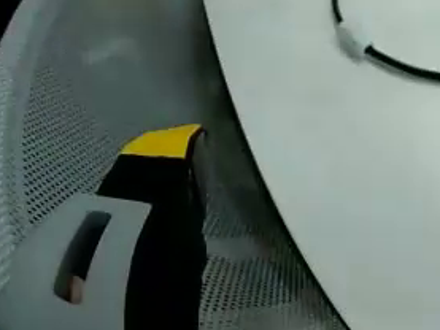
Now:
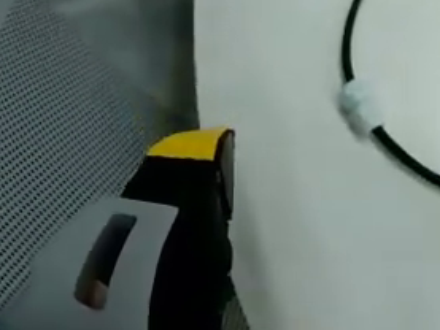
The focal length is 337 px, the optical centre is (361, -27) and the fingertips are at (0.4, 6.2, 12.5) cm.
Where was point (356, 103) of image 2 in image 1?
[349, 33]
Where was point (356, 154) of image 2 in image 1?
[356, 75]
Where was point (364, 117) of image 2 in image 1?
[357, 41]
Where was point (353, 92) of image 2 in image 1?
[345, 27]
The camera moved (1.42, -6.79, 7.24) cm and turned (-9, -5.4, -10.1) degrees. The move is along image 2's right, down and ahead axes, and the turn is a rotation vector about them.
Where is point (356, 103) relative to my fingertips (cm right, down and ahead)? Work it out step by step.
Match in image 1: (349, 33)
Lens distortion: small
With the camera's turn undone = (349, 33) rotated by (9, 5.4, 10.1) degrees = (375, -21)
Shift in y = -21 − 103 = -124 px
Pixels from centre = -21 − (-27) = 6 px
Depth = (focal length × move down − pixels from centre × move ahead) / shift = (337 × (-6.79) − 6 × 7.24) / (-124) = (-2288.23 − 43.44) / (-124) = -2331.67 / (-124) = 18.8 cm
Right of the camera ≈ -0.3 cm
Down from the camera ≈ 7.7 cm
From the fingertips = (right, down, depth) − fingertips = (-0.3, 7.7, 18.8) − (0.4, 6.2, 12.5) = (-0.7, 1.5, 6.3) cm
Between the fingers? no
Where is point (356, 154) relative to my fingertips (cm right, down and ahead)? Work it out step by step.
Match in image 1: (356, 75)
Lens distortion: too large to triangulate
Depth by eye ≈ 17.9 cm
Right of the camera ≈ -0.3 cm
Down from the camera ≈ 10.8 cm
From the fingertips = (right, down, depth) − fingertips = (-0.3, 10.8, 17.9) − (0.4, 6.2, 12.5) = (-0.7, 4.6, 5.4) cm
Between the fingers? no
